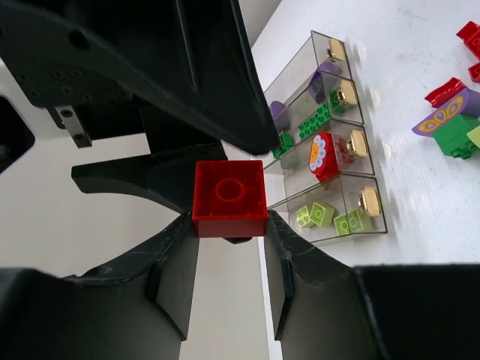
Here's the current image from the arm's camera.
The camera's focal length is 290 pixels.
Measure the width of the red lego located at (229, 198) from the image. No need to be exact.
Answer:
31 millimetres
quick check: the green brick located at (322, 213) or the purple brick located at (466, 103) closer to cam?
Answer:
The purple brick
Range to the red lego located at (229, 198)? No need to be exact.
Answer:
132 millimetres
